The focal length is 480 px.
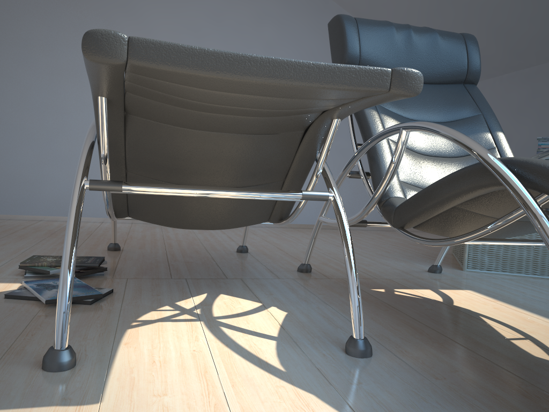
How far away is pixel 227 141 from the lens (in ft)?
4.72

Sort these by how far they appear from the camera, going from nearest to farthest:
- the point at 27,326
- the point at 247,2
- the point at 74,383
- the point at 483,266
the point at 74,383 < the point at 27,326 < the point at 483,266 < the point at 247,2

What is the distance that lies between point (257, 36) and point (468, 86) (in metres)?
2.62

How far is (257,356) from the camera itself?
4.08 ft

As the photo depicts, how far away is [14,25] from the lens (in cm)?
393

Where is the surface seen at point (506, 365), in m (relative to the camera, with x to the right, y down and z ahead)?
(0.62, 0.43, 1.28)

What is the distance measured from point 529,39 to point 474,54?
1.74m

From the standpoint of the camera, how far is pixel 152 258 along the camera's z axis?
2583mm

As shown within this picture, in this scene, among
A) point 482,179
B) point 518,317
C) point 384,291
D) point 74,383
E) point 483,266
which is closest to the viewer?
point 74,383

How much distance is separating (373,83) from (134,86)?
520 mm

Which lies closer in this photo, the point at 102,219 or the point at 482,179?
the point at 482,179

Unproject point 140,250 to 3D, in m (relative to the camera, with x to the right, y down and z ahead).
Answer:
(-0.79, 0.26, 2.81)

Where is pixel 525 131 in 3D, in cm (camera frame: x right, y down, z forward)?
(208, -62, 394)

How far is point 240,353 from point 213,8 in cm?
380

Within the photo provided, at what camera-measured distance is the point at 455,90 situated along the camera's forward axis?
2253 millimetres

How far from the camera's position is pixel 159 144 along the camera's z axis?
1448mm

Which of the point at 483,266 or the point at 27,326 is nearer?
the point at 27,326

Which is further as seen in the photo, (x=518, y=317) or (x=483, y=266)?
(x=483, y=266)

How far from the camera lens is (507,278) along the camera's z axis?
2568 millimetres

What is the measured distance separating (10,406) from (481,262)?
248 cm

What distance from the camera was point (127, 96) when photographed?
122cm

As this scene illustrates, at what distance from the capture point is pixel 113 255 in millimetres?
2617

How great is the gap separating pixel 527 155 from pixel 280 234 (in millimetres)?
2141
